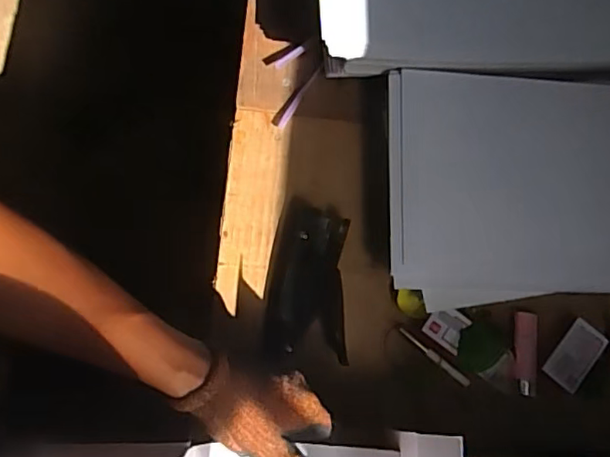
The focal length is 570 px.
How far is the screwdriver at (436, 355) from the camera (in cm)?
54.9
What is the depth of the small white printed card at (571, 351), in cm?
55.4
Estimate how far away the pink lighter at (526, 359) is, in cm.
55.3
